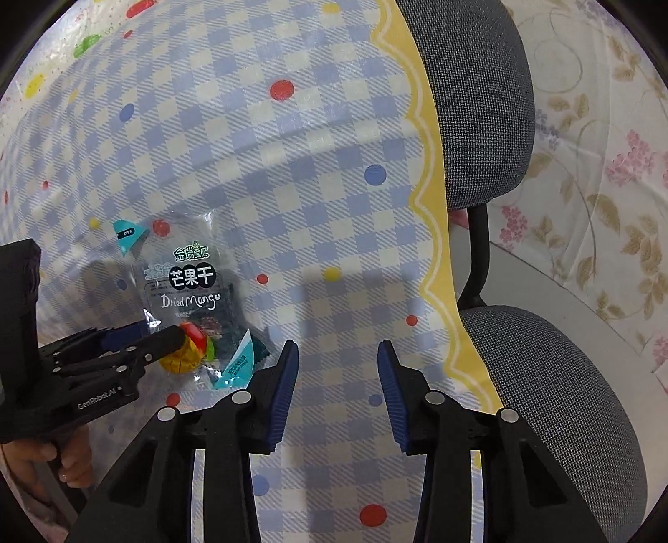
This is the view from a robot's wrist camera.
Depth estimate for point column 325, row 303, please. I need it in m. approx. 0.209 meters
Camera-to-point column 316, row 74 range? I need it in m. approx. 0.121 meters
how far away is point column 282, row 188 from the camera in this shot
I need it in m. approx. 0.157 meters
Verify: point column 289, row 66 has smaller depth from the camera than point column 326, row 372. yes
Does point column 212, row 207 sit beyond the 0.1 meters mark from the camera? yes
